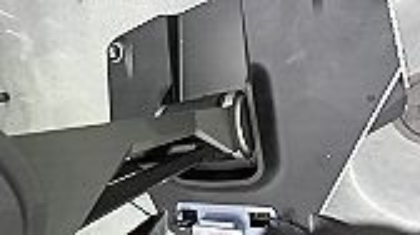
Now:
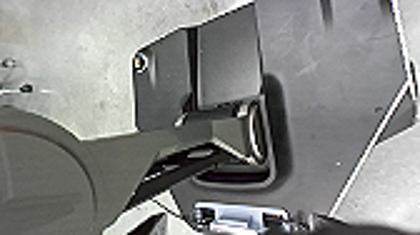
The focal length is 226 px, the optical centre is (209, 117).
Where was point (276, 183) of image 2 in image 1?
[263, 180]
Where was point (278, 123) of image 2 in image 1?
[266, 115]
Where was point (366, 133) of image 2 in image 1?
[358, 123]
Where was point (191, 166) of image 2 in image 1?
[172, 162]
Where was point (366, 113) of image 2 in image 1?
[357, 103]
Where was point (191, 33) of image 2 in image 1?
[171, 21]
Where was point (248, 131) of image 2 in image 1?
[235, 122]
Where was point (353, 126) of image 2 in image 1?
[345, 116]
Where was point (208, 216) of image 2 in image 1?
[190, 217]
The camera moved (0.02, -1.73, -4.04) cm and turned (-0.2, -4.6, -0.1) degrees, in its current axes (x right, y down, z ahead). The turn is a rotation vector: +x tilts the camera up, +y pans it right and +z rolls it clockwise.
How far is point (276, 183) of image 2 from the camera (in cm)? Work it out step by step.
In image 1: (263, 180)
Lens distortion: small
With the camera's turn undone = (263, 180) rotated by (0.2, 4.6, 0.1) degrees = (282, 181)
Disparity in x = 282 − 276 = 6 px, too small to triangulate
Depth ≈ 44.4 cm
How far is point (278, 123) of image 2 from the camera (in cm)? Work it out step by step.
In image 1: (266, 115)
Lens distortion: small
With the camera's turn undone = (266, 115) rotated by (0.2, 4.6, 0.1) degrees = (286, 114)
Disparity in y = 114 − 123 = -9 px, too small to triangulate
Depth ≈ 44.2 cm
